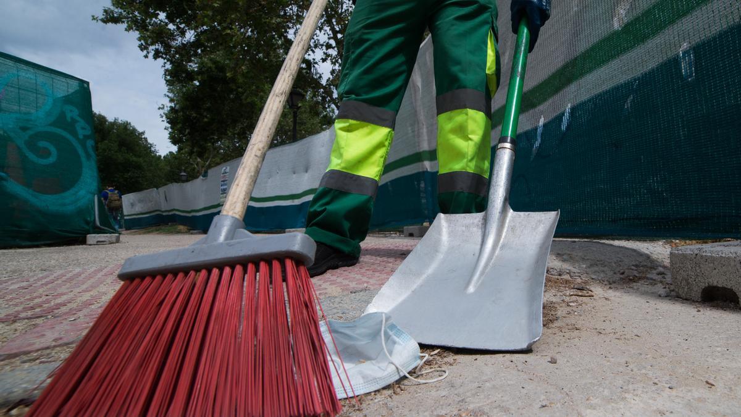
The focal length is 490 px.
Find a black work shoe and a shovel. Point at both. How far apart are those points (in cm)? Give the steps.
Black work shoe: at (330, 259), depth: about 110.3 cm
Shovel: at (478, 261), depth: about 79.4 cm
Gap in the image plane: about 27.1 cm
Depth gap = 110.3 - 79.4 = 30.9 cm
Straight-line distance = sqrt(gap in the image plane^2 + depth gap^2) = sqrt(27.1^2 + 30.9^2) = 41.1 cm
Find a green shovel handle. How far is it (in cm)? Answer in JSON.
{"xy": [515, 84], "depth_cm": 102.7}
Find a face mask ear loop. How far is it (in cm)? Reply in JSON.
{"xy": [418, 366], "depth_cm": 58.1}
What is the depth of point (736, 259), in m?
0.764
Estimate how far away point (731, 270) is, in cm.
77.4
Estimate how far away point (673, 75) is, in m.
1.226
